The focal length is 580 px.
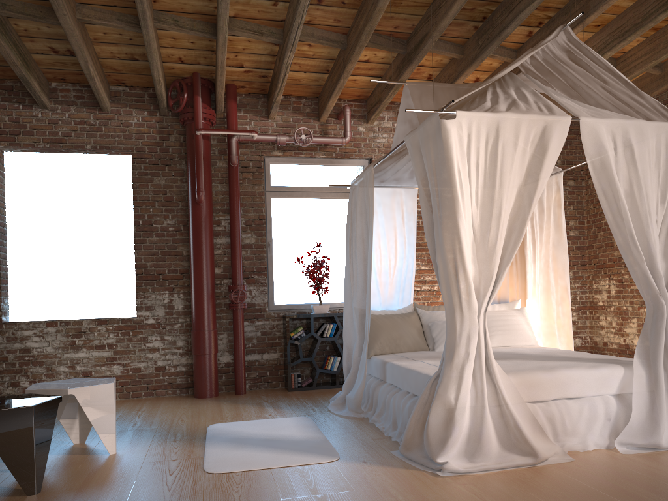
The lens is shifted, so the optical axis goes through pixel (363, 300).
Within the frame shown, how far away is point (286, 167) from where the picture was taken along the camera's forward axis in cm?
674

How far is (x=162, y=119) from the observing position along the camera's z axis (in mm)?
6304

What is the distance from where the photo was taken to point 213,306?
6.18 metres

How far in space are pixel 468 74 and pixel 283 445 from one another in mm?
3963

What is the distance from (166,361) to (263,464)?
318 centimetres

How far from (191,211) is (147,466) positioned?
3.23m

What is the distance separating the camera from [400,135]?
15.4 ft

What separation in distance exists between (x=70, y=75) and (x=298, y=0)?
9.67ft

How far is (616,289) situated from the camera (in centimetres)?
715

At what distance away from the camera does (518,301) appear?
5982 mm

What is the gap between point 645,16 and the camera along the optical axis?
16.0 ft

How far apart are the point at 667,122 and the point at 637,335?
3651 mm

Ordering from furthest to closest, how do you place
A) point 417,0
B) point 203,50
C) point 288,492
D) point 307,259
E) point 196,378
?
point 307,259
point 196,378
point 203,50
point 417,0
point 288,492

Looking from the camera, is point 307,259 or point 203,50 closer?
point 203,50

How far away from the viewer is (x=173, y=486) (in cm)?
320

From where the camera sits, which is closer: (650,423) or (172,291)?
(650,423)

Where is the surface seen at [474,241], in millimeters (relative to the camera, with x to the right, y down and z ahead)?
(681, -361, 3510)

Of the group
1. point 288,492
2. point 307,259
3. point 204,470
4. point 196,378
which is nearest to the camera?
point 288,492

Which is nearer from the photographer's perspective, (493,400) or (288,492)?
(288,492)

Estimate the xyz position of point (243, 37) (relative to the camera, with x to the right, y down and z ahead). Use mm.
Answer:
(-1103, -2412, 5282)

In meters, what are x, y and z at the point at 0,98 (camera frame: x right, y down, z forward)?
(-3.72, -2.07, 5.90)

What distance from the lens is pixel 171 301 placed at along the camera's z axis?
632cm

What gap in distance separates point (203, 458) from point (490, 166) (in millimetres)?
2591
